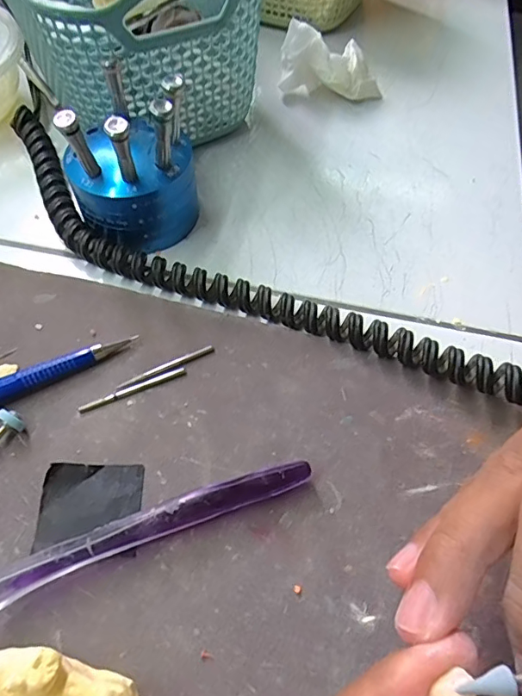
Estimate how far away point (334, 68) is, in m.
0.293
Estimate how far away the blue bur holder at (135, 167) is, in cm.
23.5
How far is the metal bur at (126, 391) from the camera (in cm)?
19.9
